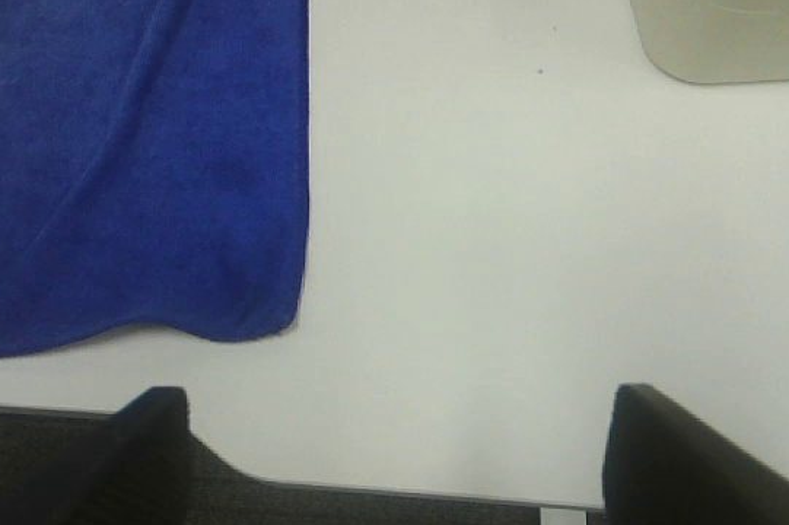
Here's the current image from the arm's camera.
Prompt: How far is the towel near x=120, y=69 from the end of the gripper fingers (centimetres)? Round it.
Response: 37 centimetres

